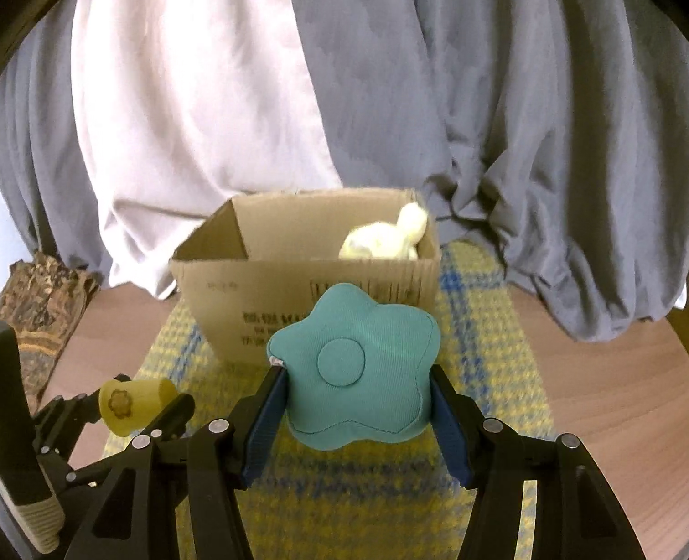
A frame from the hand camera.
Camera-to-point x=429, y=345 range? approx. 107 millimeters
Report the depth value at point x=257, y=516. approx. 170 millimeters
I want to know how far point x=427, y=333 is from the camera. approx. 110 millimeters
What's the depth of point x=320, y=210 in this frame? approx. 325 millimeters
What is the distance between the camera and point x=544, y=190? approx. 348 millimeters
